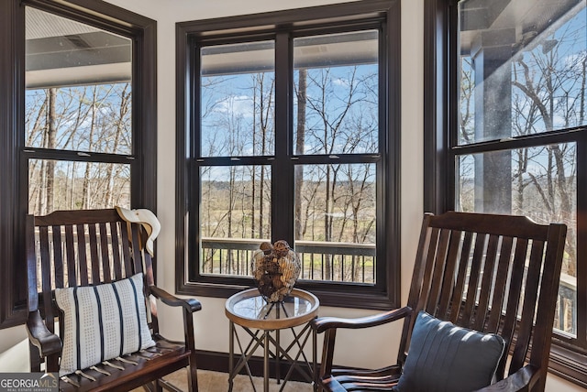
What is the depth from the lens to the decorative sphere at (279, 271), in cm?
175.6
